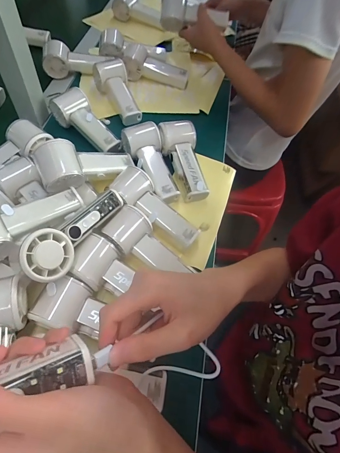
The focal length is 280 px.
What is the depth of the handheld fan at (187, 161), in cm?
47.6
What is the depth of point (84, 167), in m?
0.388
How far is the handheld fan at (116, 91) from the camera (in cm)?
56.4
